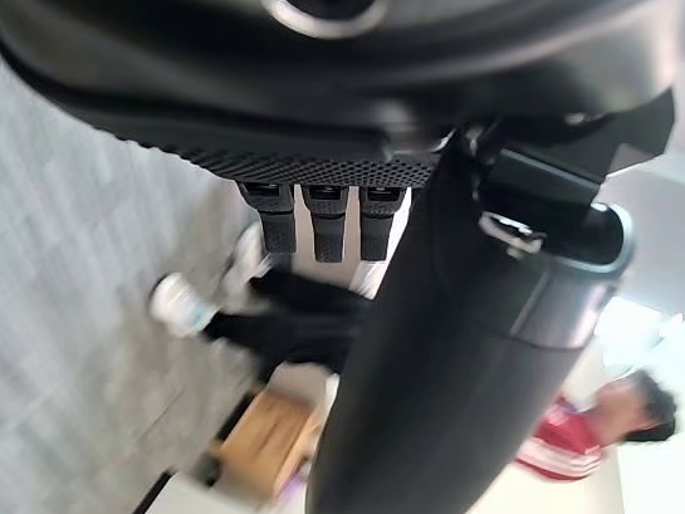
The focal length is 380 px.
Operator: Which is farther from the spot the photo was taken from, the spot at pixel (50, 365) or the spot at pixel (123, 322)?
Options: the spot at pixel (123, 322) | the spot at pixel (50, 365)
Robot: the spot at pixel (123, 322)
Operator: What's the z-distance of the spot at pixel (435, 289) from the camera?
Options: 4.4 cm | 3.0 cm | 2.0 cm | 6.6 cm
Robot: 6.6 cm
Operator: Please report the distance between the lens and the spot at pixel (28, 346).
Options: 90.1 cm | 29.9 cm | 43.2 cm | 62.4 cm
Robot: 90.1 cm
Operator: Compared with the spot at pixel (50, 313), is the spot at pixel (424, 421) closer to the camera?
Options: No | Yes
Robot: Yes
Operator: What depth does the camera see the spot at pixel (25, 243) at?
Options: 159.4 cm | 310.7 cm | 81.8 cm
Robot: 81.8 cm
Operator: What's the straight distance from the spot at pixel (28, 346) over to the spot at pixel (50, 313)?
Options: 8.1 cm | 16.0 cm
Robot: 8.1 cm
